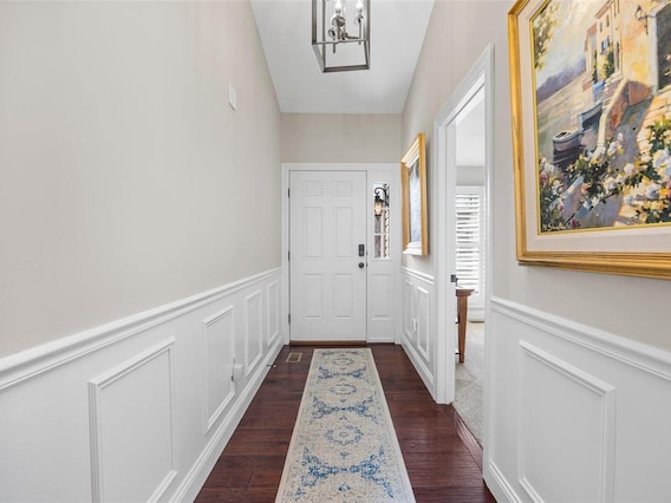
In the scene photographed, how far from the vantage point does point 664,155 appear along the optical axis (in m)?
0.68

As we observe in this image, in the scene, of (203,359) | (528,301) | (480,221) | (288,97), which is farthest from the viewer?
(480,221)

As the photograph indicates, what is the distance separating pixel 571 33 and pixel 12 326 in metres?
1.57

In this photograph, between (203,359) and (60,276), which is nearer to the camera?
(60,276)

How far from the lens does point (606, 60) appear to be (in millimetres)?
831

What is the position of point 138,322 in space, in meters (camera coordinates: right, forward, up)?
(-0.63, 1.11, -0.23)

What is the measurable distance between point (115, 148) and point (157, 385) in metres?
0.82

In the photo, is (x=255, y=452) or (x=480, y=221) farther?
(x=480, y=221)

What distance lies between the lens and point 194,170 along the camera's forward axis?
60.8 inches

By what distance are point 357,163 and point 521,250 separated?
9.08 feet

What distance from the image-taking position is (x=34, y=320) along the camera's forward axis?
0.77 m

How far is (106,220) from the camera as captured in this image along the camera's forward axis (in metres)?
0.97

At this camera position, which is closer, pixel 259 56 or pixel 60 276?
pixel 60 276

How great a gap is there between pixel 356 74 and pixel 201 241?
2484 mm

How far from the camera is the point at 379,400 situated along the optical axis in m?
2.37

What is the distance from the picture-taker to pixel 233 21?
2.14 m

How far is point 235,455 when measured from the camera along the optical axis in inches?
71.4

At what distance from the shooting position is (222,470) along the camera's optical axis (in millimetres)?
1695

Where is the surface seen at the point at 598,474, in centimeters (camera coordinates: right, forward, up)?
(71, 88, -60)

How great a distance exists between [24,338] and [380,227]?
10.9 ft

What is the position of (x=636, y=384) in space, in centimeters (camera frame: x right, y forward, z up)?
(71, 77, -31)

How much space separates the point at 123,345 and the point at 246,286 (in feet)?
4.18

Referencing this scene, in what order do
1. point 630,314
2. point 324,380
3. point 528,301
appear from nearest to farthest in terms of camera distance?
point 630,314, point 528,301, point 324,380
